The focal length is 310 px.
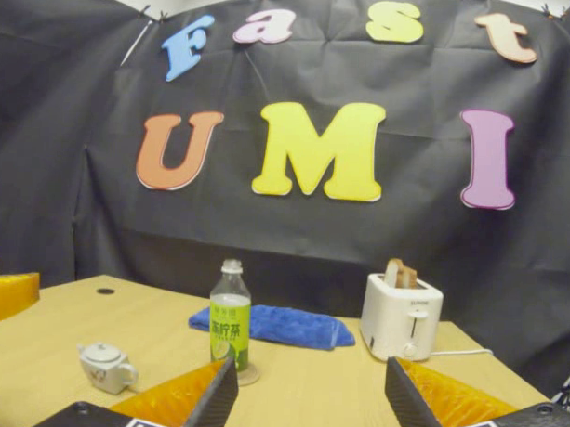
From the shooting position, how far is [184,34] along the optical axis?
3.540 feet

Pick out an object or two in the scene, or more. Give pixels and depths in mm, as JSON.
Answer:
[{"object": "teapot", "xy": [108, 367], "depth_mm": 280}, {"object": "bottle", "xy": [229, 322], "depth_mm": 393}]

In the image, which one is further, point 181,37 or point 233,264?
point 181,37

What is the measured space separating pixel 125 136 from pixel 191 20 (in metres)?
0.717

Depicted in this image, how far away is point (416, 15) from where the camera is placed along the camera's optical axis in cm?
76.4

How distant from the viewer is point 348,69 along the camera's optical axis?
813 mm

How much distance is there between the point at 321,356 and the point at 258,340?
140 millimetres

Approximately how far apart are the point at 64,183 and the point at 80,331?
2.786 feet

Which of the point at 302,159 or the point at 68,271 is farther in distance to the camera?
the point at 68,271

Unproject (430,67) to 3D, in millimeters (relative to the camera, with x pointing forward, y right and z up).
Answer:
(724, 419, 514)

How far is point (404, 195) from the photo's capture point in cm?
70.1

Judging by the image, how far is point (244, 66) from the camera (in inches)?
37.10

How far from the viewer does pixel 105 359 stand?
284 millimetres

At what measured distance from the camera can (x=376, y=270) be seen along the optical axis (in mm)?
711

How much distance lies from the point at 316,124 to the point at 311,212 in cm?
28.4

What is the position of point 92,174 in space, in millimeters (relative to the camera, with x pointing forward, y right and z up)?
(1049, -807, 197)

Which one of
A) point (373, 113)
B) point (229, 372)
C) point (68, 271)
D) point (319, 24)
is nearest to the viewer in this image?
point (229, 372)

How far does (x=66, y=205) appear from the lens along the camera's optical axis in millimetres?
1012
